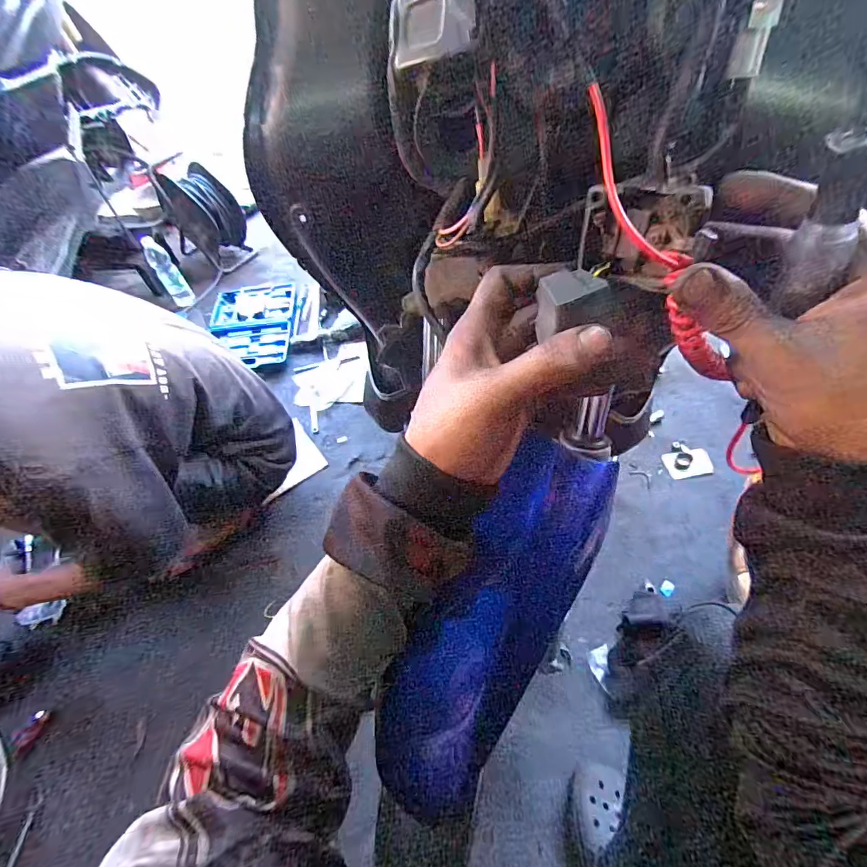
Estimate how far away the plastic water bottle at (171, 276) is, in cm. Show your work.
Endpoints: (143, 236), (190, 307)
Physical span ≈ 27.3 cm
Apparent span = √((190 - 143)² + (307 - 236)²) = 85 px
Focal length ≈ 440 px
Depth = focal length × physical span / apparent span = 440 × 27.3 / 85 = 141.3 cm
